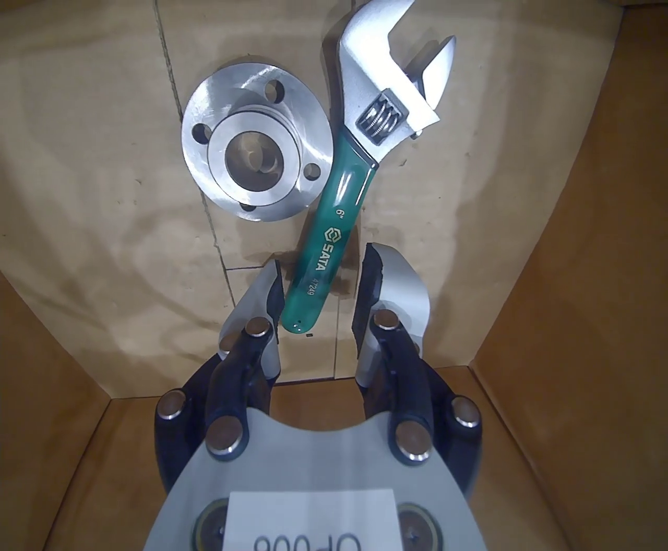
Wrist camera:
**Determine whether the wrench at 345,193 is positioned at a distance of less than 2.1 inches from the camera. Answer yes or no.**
No

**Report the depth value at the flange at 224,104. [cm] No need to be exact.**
Around 8 centimeters

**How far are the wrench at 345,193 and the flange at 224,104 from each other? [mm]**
Around 51 millimeters

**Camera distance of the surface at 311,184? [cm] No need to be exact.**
Around 10 centimeters

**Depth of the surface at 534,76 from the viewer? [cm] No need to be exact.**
Around 9 centimeters

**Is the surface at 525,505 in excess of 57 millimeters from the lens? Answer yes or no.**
Yes

